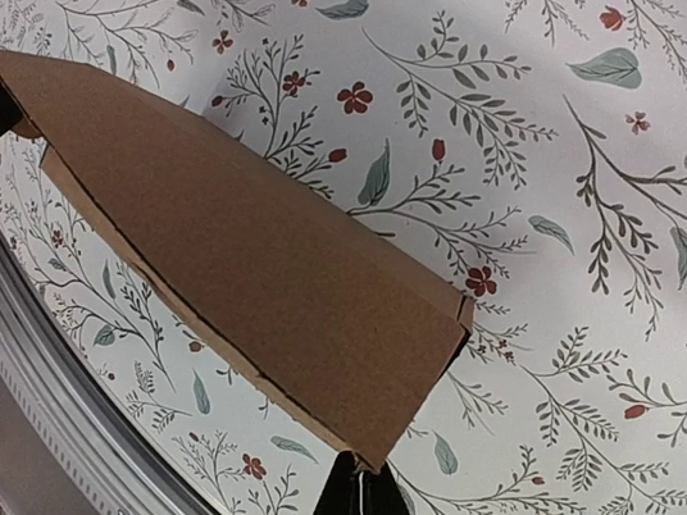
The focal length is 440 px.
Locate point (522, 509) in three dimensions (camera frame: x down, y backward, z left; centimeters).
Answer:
(13.6, -19.5, -9.5)

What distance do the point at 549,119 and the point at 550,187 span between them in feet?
0.098

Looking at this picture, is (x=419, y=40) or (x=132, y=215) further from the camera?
(x=419, y=40)

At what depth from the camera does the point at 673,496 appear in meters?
0.162

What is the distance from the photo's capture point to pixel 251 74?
0.221 meters

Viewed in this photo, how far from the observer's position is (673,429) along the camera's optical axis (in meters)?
0.161

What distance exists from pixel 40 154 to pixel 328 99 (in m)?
0.276

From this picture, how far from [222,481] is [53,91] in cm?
26.2

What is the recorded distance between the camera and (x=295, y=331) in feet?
0.265

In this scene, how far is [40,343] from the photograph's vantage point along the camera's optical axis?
1.129ft

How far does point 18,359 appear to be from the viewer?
0.367 metres

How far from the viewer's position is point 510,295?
0.612 ft

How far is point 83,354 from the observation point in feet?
1.026

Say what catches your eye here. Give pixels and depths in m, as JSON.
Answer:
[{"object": "rail", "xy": [58, 413], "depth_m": 0.348}, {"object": "box", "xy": [237, 259], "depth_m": 0.089}]

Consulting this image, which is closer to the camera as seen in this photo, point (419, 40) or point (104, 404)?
point (419, 40)

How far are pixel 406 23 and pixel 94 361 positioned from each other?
326mm

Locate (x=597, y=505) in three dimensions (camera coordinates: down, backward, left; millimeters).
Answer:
(133, -179, -133)

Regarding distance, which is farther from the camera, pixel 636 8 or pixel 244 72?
pixel 244 72
